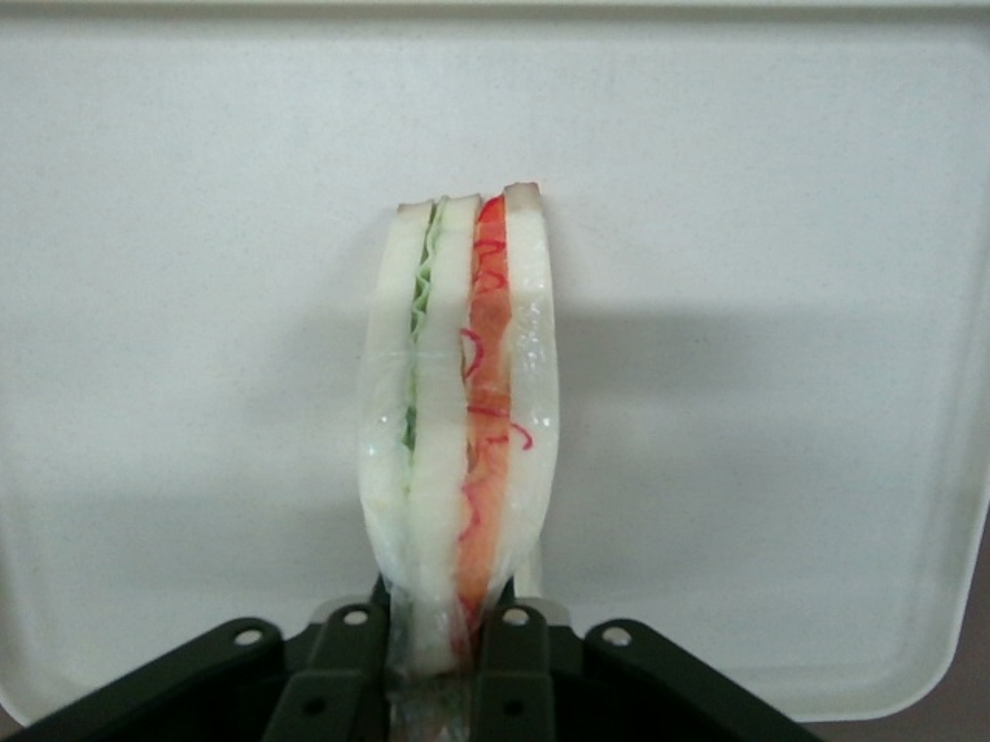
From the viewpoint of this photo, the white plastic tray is 202 mm away.
